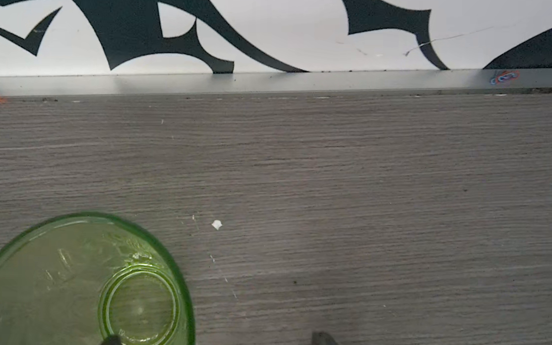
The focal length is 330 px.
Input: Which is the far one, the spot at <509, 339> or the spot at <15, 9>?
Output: spot at <509, 339>
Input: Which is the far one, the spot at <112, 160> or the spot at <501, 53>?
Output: spot at <501, 53>
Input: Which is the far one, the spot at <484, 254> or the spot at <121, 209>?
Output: spot at <484, 254>
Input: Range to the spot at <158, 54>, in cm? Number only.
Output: 28.6
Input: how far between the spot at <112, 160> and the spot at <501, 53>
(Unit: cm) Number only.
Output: 38.6
